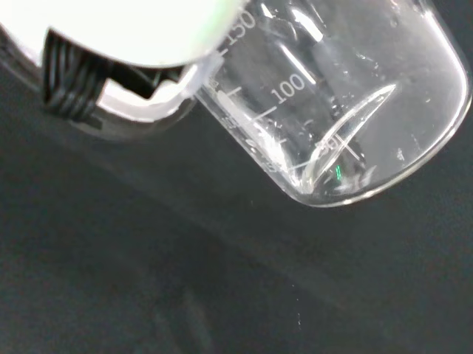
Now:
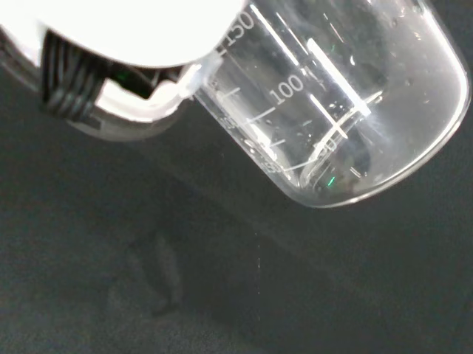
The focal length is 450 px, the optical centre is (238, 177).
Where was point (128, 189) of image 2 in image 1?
[152, 241]
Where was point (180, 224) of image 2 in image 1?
[209, 277]
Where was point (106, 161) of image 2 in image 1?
[129, 213]
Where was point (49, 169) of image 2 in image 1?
[73, 225]
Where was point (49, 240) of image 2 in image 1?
[72, 299]
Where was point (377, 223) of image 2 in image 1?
[431, 269]
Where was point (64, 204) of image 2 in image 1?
[87, 260]
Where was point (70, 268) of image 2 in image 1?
[93, 330]
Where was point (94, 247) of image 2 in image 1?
[118, 305]
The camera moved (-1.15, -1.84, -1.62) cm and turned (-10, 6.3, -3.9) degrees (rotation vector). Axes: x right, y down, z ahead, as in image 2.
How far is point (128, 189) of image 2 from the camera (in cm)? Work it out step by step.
Match in image 1: (152, 241)
Lens distortion: small
With the camera's turn undone = (152, 241) rotated by (10, -6.3, 3.9) degrees = (99, 155)
Shift in y = 155 − 189 = -34 px
Pixels from centre = 155 − 177 = -22 px
Depth = (focal length × move down − pixels from centre × move ahead) / shift = (450 × (-1.84) − (-22) × (-1.62)) / (-34) = (-828 − 35.64) / (-34) = -863.64 / (-34) = 25.4 cm
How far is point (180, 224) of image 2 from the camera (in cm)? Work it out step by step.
Match in image 1: (209, 277)
Lens distortion: small
With the camera's turn undone = (209, 277) rotated by (10, -6.3, 3.9) degrees = (156, 194)
Shift in y = 194 − 224 = -30 px
Pixels from centre = 194 − 177 = 17 px
Depth = (focal length × move down − pixels from centre × move ahead) / shift = (450 × (-1.84) − 17 × (-1.62)) / (-30) = (-828 − (-27.54)) / (-30) = -800.46 / (-30) = 26.7 cm
